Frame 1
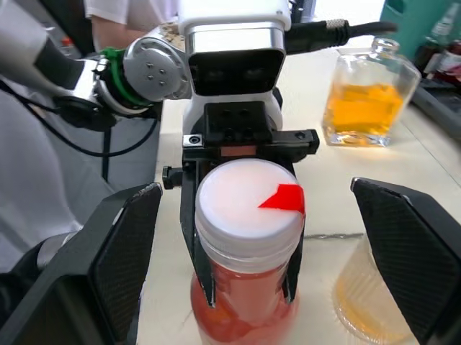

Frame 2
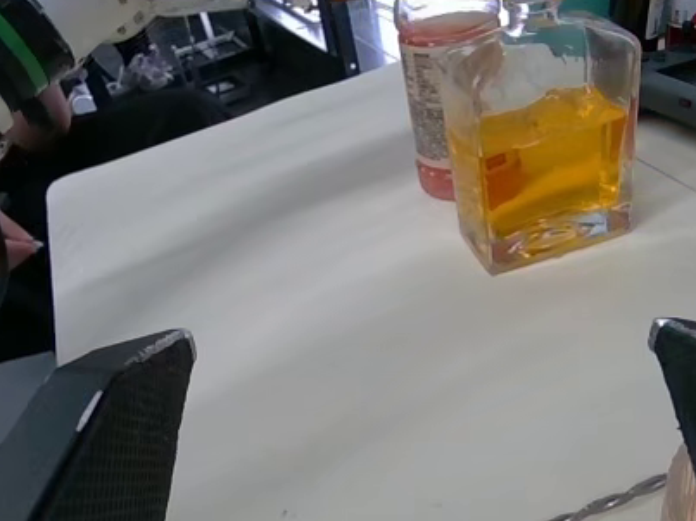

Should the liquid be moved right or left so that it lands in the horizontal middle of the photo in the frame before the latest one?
Left.
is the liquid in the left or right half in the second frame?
Right.
